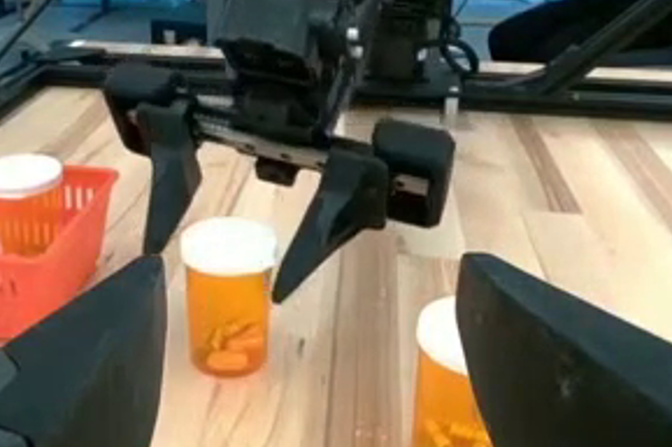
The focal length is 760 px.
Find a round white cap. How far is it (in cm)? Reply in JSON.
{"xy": [438, 336], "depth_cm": 28.6}
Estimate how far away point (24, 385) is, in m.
0.07
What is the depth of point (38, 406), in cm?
6.4
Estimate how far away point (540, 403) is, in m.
0.08
